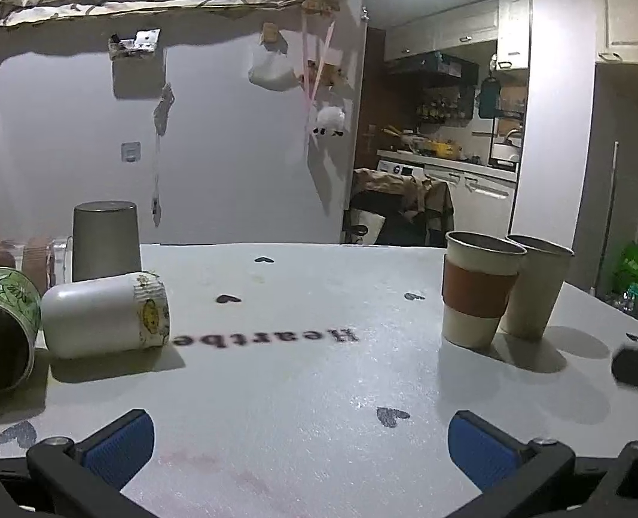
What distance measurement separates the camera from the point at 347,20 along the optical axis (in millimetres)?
1214

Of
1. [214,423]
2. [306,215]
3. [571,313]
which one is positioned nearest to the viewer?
[214,423]

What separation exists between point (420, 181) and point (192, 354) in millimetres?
1329

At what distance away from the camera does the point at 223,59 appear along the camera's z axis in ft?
3.770

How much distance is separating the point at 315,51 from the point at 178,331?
1.075 metres

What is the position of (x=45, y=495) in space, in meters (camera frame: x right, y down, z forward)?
(-0.060, 0.050, 0.073)

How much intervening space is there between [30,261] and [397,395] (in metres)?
0.340

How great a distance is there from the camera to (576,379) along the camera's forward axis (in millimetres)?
365

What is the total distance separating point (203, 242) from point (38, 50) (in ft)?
2.517

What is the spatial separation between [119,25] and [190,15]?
200 millimetres

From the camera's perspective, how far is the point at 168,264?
1.889 feet

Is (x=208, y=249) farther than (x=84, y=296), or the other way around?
(x=208, y=249)

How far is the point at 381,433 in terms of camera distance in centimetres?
27.1

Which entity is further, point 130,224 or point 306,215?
point 306,215

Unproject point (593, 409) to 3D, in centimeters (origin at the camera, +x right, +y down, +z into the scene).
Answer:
(23.8, 12.1, 31.2)

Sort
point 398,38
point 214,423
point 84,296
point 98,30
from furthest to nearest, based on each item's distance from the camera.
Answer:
point 398,38 → point 98,30 → point 84,296 → point 214,423

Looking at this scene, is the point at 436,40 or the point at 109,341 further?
the point at 436,40

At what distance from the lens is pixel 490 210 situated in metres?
2.207

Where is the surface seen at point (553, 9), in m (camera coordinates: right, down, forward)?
(1.095, -1.196, 1.630)

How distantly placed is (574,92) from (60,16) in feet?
6.259

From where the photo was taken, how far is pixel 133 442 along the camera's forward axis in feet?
0.372

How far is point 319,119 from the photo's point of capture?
126.3 cm

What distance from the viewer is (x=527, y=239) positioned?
0.482 metres
